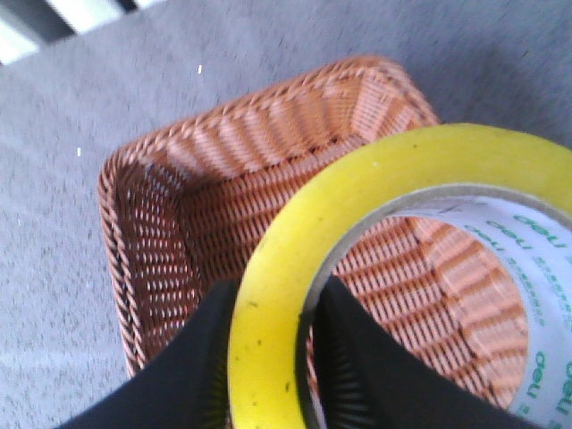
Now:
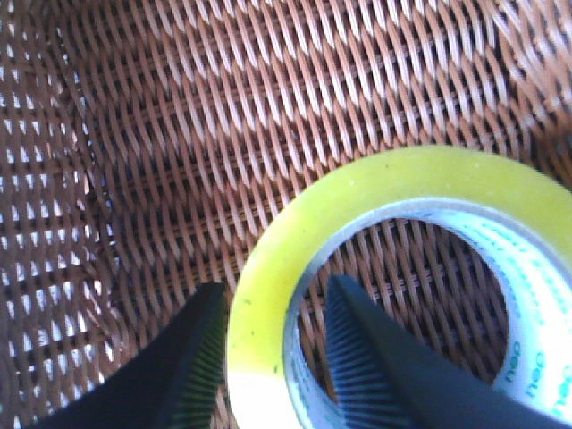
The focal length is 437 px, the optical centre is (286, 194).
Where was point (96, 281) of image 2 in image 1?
hidden
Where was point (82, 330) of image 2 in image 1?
hidden
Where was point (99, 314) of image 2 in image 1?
hidden
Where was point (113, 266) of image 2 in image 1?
hidden
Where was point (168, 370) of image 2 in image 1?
on the gripper
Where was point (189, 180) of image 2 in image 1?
hidden
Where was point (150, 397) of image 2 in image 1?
on the gripper
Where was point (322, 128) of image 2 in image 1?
hidden
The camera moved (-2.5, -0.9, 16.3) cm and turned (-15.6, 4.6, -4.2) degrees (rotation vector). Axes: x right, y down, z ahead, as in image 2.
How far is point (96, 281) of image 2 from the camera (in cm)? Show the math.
Match in image 1: hidden, so can't triangulate
Depth ~ 18.4 cm
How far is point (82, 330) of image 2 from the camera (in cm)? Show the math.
Match in image 1: hidden, so can't triangulate
Depth ~ 17.3 cm
